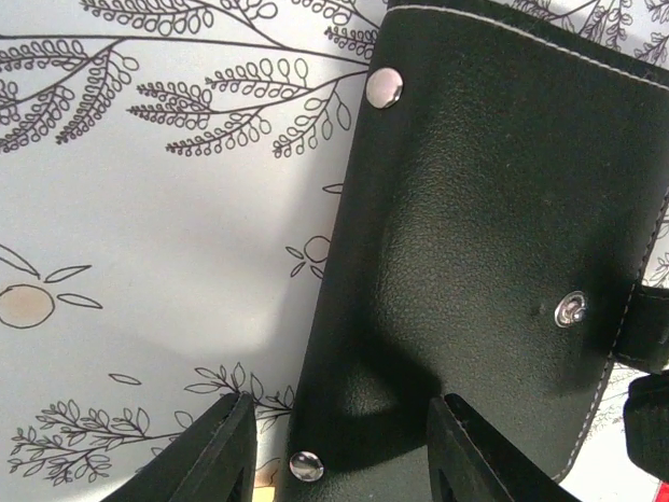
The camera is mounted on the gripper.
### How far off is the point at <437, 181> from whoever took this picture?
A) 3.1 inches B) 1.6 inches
A)

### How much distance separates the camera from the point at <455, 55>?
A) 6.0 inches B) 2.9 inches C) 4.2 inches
B)

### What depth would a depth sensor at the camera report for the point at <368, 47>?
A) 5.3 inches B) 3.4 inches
B)

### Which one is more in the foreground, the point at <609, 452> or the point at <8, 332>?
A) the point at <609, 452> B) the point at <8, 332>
B)

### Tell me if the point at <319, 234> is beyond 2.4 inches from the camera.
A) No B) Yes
B)

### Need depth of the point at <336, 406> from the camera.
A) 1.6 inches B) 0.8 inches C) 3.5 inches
C)

